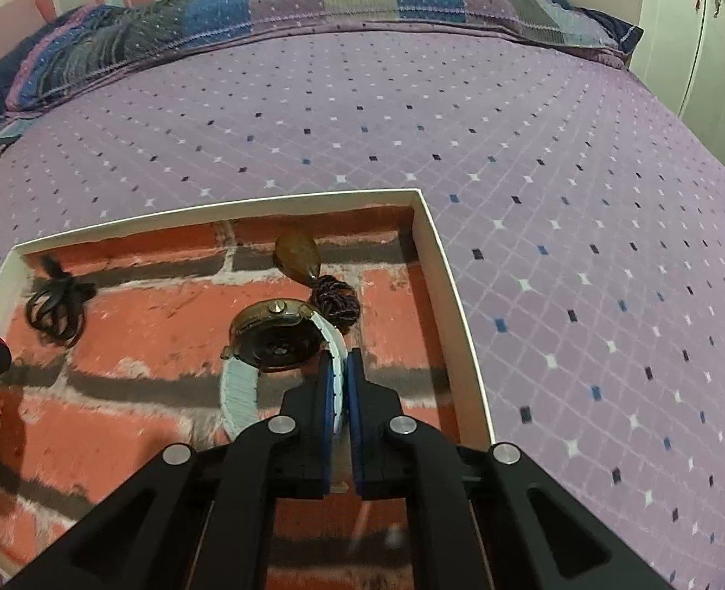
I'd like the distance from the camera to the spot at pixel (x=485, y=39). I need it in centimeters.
About 56.3 centimeters.
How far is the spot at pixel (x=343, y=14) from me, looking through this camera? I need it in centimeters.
53.2 centimeters or so.
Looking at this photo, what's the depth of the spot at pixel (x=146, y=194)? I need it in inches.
Maybe 9.3 inches.
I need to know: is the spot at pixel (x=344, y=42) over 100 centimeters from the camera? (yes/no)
No
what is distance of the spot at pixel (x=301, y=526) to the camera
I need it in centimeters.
I'd estimate 11.8 centimeters.
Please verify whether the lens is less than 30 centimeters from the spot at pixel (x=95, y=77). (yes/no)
No
